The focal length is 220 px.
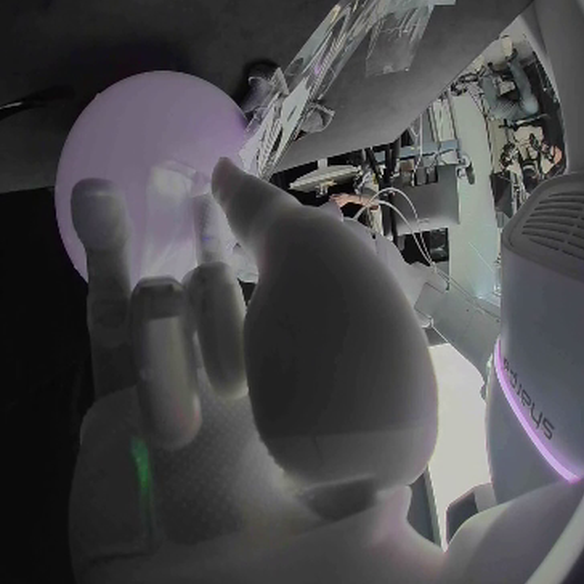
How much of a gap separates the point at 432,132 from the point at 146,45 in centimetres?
165.2

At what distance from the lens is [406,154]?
115.0 cm

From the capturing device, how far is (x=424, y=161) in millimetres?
1164

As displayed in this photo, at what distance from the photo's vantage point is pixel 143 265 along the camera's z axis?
118mm

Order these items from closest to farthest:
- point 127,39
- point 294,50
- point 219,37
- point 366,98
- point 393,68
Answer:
1. point 127,39
2. point 219,37
3. point 294,50
4. point 393,68
5. point 366,98

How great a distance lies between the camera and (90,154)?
87 millimetres

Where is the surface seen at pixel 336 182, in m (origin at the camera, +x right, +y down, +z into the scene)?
(0.367, -0.688, 1.616)

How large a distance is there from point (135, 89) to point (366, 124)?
441mm

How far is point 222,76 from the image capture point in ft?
0.504

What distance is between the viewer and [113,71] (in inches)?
3.47

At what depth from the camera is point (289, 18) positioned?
0.108m

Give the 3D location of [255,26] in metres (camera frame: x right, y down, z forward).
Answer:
(-0.020, -0.157, 0.108)

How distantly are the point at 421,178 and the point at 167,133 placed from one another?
4.943ft

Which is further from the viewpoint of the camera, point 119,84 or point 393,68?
point 393,68

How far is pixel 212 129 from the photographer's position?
111 mm

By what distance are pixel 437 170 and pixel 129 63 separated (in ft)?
5.168

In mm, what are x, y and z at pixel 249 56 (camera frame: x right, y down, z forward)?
(-32, -164, 140)

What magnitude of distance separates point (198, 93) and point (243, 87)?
10.7 centimetres

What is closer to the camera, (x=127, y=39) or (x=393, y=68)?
(x=127, y=39)

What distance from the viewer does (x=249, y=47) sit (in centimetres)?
12.8

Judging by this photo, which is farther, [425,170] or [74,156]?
[425,170]

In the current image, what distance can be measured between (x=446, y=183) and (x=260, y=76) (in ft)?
4.802

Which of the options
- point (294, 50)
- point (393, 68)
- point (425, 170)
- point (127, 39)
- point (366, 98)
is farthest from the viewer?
point (425, 170)
